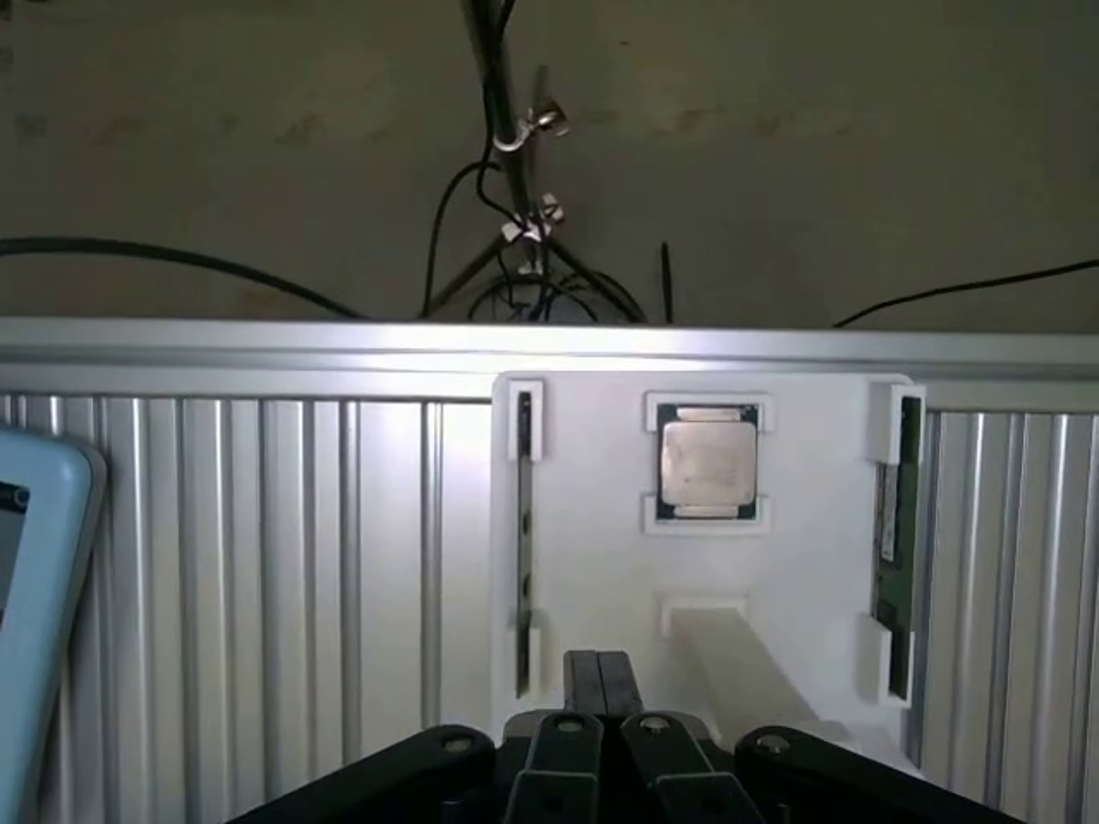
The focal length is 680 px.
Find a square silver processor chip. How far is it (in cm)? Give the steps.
Location: (708, 442)
Edge pixels: (707, 407), (707, 517)
Apparent span = 517 - 407 = 110 px
True span ≈ 4.9 cm
Depth = focal length · true span / apparent span = 680 · 4.9 / 110 = 30.3 cm
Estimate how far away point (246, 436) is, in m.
0.324
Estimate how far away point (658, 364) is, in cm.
32.2
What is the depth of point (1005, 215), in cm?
115.4
